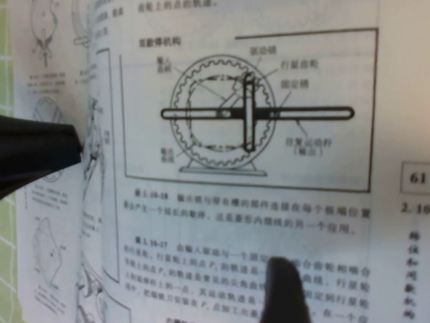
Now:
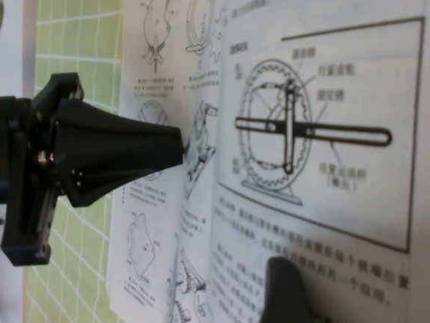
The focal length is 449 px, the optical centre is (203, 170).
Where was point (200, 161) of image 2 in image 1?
[92, 158]
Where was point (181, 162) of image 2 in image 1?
[79, 161]
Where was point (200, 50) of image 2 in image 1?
[87, 42]
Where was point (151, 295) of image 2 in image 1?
[62, 302]
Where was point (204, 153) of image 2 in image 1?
[95, 150]
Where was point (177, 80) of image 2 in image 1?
[68, 75]
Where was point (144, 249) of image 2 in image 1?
[51, 255]
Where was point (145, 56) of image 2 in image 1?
[34, 50]
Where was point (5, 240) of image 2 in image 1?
out of view
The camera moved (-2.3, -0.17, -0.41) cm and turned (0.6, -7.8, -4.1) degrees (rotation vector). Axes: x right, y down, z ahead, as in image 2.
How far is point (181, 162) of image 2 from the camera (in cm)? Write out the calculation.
In image 1: (79, 161)
Lens distortion: small
Without the rotation = (79, 161) rotated by (-0.6, 7.8, 4.1) degrees = (144, 159)
Parallax in x = 144 - 181 = -37 px
Pixels from centre = 144 - 203 = -59 px
Depth = (focal length × move right - pixels from centre × move ahead) / parallax = (449 × (-2.3) - (-59) × (-0.41)) / (-37) = (-1032.7 - 24.19) / (-37) = -1056.89 / (-37) = 28.6 cm
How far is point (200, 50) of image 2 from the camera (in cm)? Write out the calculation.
In image 1: (87, 42)
Lens distortion: small
Without the rotation = (87, 42) rotated by (-0.6, 7.8, 4.1) degrees = (159, 44)
Parallax in x = 159 - 200 = -41 px
Pixels from centre = 159 - 203 = -44 px
Depth = (focal length × move right - pixels from centre × move ahead) / parallax = (449 × (-2.3) - (-44) × (-0.41)) / (-41) = (-1032.7 - 18.04) / (-41) = -1050.74 / (-41) = 25.6 cm
